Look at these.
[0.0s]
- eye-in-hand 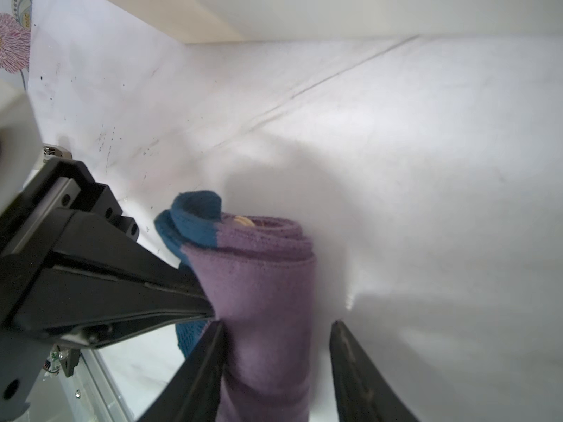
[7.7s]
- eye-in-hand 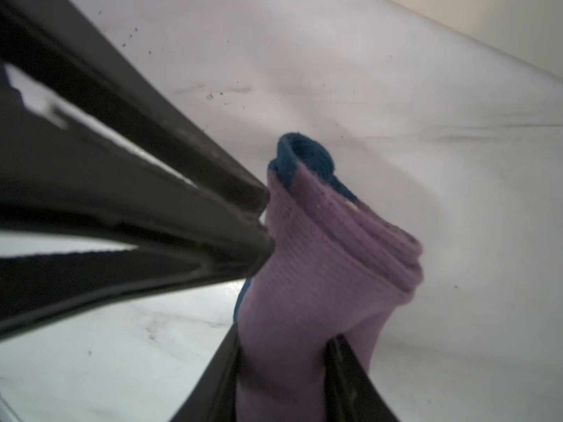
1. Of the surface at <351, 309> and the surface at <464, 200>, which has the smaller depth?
the surface at <351, 309>
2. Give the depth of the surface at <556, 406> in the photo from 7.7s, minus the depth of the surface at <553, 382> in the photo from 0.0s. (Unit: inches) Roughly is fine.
1 inch
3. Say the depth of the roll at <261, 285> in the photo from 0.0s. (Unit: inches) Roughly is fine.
about 3 inches
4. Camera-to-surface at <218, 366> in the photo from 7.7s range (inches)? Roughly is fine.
about 3 inches
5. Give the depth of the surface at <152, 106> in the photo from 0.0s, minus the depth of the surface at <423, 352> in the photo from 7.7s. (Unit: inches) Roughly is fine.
3 inches
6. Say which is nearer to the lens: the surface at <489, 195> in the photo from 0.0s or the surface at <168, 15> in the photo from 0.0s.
the surface at <489, 195> in the photo from 0.0s
